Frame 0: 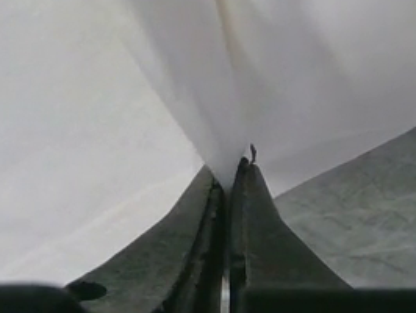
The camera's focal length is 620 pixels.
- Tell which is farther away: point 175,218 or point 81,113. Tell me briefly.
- Point 81,113 is further.
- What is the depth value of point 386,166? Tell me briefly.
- Estimated at 7.2 inches.
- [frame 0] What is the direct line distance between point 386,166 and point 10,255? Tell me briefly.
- roughly 5.4 inches
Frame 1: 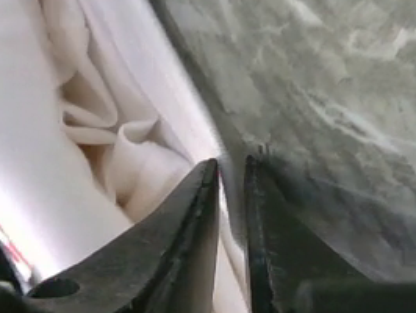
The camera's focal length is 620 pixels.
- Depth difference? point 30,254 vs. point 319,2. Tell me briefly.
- Depth difference is 2.5 inches.
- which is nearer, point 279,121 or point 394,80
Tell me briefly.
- It looks like point 394,80 is nearer.
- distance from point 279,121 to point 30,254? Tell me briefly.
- That's roughly 3.1 inches.
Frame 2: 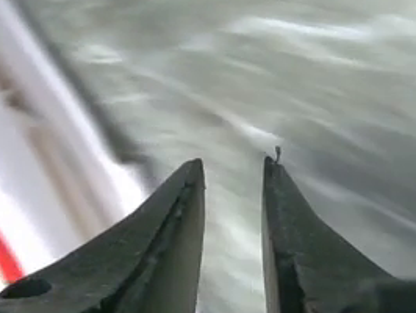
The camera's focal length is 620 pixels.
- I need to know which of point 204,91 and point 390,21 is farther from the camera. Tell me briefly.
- The farther one is point 204,91.
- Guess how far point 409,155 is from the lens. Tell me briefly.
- Its depth is about 5.3 inches.
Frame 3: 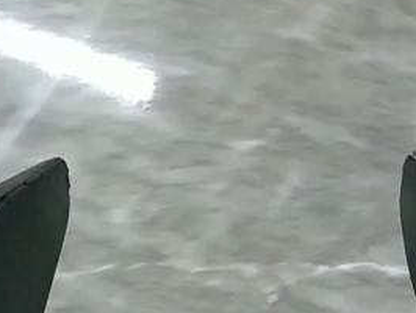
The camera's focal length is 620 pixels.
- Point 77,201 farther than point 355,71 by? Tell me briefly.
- Looks like 2.2 inches.
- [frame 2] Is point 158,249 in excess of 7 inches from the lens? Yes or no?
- no
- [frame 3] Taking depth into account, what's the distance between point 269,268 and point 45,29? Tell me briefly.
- 6.3 inches
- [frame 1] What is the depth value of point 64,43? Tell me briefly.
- Maybe 6.7 inches.
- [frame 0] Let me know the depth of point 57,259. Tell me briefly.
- 9.1 inches from the camera.
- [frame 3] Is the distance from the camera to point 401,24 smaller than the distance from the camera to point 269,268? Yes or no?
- yes
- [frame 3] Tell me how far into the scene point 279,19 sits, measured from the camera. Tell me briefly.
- About 10.5 inches from the camera.
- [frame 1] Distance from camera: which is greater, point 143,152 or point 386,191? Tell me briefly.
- I think point 143,152.
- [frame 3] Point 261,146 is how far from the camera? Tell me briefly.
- 11.4 inches.
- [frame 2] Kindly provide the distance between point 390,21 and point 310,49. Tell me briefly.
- approx 0.9 inches
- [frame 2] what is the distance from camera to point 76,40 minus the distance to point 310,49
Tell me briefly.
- 2.3 inches behind.
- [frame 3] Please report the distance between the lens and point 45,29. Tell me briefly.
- 11.5 inches.
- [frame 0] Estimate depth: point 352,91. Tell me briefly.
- It's 6.4 inches away.
